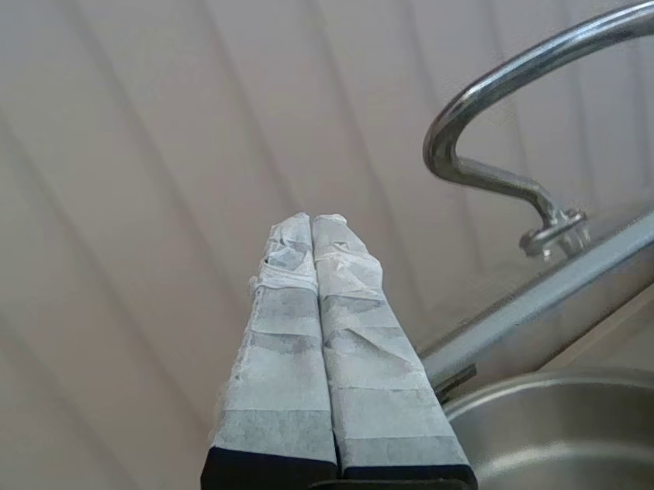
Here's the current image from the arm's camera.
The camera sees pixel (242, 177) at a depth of 356 mm.
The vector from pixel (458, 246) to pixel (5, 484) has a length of 417 mm.
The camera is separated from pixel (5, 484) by 336 mm.
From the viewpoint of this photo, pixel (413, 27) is 380 mm away.
